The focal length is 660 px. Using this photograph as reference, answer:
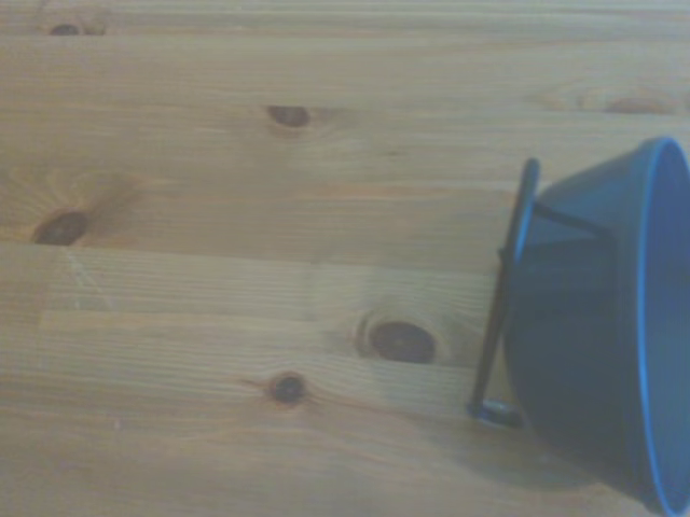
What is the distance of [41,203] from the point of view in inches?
14.73

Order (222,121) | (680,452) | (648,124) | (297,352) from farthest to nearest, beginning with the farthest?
(222,121)
(648,124)
(297,352)
(680,452)

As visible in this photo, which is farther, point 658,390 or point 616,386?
point 658,390

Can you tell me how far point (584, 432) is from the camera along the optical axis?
0.216 metres

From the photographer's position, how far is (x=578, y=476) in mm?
290

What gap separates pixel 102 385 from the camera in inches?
13.01

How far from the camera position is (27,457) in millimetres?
321

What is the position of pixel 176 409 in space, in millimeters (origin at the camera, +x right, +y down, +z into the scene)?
(-80, 72, 322)

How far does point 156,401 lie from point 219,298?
0.191 ft

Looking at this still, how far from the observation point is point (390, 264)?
0.337 metres

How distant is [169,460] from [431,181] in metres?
0.191

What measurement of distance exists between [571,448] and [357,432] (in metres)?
0.109

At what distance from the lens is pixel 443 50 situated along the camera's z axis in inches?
15.08

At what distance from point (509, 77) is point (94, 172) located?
9.41 inches

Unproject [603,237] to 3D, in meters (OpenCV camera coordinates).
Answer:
(0.081, -0.008, 0.207)

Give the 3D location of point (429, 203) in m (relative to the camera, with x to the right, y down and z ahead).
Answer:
(0.045, -0.031, 0.348)

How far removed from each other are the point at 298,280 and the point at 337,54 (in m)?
0.143

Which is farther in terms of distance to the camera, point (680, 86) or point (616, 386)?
point (680, 86)

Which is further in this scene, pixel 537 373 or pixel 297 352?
pixel 297 352

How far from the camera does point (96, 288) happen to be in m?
0.350

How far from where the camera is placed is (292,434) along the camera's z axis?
31.1 cm

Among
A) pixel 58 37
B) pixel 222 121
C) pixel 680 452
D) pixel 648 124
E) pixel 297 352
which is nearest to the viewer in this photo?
pixel 680 452

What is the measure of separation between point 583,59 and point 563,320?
216mm
